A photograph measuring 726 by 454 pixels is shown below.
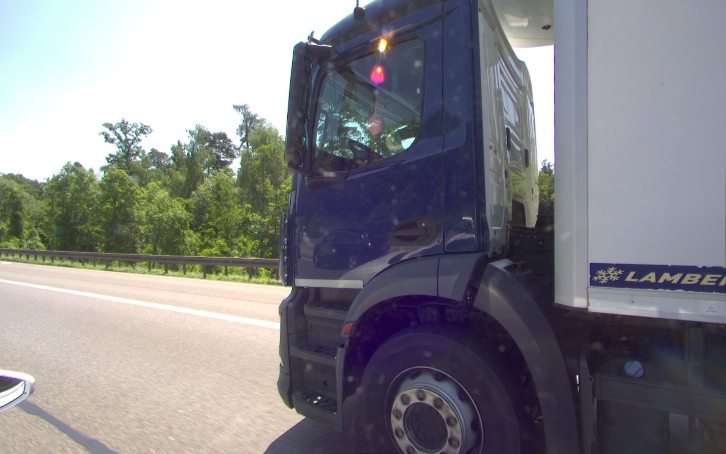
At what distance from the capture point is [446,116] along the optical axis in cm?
214

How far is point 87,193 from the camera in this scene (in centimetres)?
4819

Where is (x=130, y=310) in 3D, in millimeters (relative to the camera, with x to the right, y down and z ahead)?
(-4811, 1512, 7659)

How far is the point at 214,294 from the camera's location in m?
9.88

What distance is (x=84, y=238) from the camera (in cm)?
4561

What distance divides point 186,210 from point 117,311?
2768 cm

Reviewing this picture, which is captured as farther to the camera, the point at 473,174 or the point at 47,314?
the point at 47,314

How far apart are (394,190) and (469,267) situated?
2.09ft

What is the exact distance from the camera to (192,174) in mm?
46124

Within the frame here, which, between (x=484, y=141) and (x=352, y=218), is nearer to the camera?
(x=484, y=141)

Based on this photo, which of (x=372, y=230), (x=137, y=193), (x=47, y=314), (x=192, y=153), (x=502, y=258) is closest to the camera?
(x=502, y=258)

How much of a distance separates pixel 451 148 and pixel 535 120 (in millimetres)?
1509

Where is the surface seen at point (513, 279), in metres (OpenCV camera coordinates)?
(0.91, 0.26, 2.26)

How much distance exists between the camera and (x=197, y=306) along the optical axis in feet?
26.9

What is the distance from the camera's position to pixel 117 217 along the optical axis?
1583 inches

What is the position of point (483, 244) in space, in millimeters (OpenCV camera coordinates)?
(621, 55, 1917)

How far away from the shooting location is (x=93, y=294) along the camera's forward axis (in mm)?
9873

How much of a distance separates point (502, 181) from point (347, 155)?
1064mm

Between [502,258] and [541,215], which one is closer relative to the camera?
[502,258]

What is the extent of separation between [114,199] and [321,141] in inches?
1784

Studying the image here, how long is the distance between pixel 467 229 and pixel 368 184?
2.27ft

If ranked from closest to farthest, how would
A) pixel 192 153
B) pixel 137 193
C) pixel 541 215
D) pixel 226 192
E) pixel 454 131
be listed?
pixel 454 131
pixel 541 215
pixel 226 192
pixel 137 193
pixel 192 153

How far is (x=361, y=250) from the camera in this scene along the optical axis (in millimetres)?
2336
